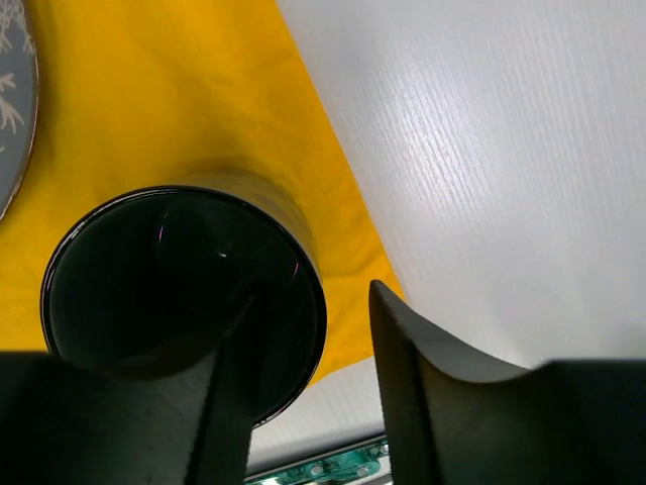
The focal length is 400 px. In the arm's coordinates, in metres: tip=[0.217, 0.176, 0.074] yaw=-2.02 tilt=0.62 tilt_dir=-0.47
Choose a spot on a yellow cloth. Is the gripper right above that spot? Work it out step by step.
Yellow cloth: at (163, 91)
Spot straight below the gripper: (317, 289)
Error right in the image: about -0.071 m
Error up in the image: about 0.076 m
Image right, in the arm's axes = (cos(yaw), sin(yaw)) = (cos(-2.02), sin(-2.02)) = (-0.434, -0.901)
Image up, in the arm's axes = (-sin(yaw), cos(yaw)) = (0.901, -0.434)
Move = error right * image right + error up * image up = -0.071 * (-0.434, -0.901) + 0.076 * (0.901, -0.434) = (0.099, 0.031) m
Target = tip + move = (0.217, 0.176) + (0.099, 0.031) = (0.316, 0.207) m
Distance to move = sqrt(0.099^2 + 0.031^2) = 0.104 m
Lined up (within 0.02 m)? 0.104 >= 0.02, so no
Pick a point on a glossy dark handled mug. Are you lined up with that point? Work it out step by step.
Glossy dark handled mug: at (153, 277)
Spot straight below the gripper: (317, 289)
Error right in the image: about -0.076 m
Error up in the image: about -0.008 m (measured in the arm's xy plane; from this camera angle, the point appears above the landing spot)
Image right, in the arm's axes = (cos(yaw), sin(yaw)) = (cos(-2.02), sin(-2.02)) = (-0.434, -0.901)
Image up, in the arm's axes = (-sin(yaw), cos(yaw)) = (0.901, -0.434)
Move = error right * image right + error up * image up = -0.076 * (-0.434, -0.901) + (-0.008) * (0.901, -0.434) = (0.026, 0.072) m
Target = tip + move = (0.217, 0.176) + (0.026, 0.072) = (0.243, 0.248) m
Distance to move = sqrt(0.026^2 + 0.072^2) = 0.077 m
Lined up (within 0.02 m)? 0.077 >= 0.02, so no
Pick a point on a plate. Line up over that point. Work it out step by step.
Plate: at (18, 73)
Spot straight below the gripper: (317, 289)
Error right in the image: about -0.126 m
Error up in the image: about 0.081 m
Image right, in the arm's axes = (cos(yaw), sin(yaw)) = (cos(-2.02), sin(-2.02)) = (-0.434, -0.901)
Image up, in the arm's axes = (-sin(yaw), cos(yaw)) = (0.901, -0.434)
Move = error right * image right + error up * image up = -0.126 * (-0.434, -0.901) + 0.081 * (0.901, -0.434) = (0.128, 0.078) m
Target = tip + move = (0.217, 0.176) + (0.128, 0.078) = (0.345, 0.254) m
Distance to move = sqrt(0.128^2 + 0.078^2) = 0.150 m
Lined up to begin with (within 0.02 m)? 0.150 >= 0.02, so no
